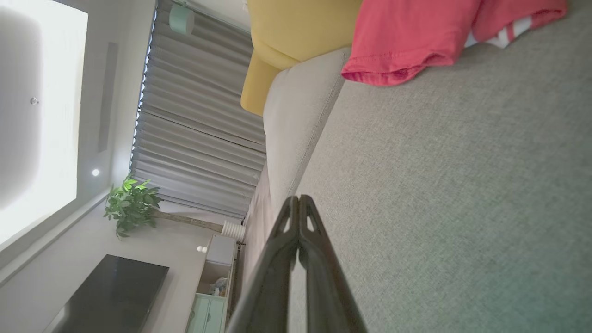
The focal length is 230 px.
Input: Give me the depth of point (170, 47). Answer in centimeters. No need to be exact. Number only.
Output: 308
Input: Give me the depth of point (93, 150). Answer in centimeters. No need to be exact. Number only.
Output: 307
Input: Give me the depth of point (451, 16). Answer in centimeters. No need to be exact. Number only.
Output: 14
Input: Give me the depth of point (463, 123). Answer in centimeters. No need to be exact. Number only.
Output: 14
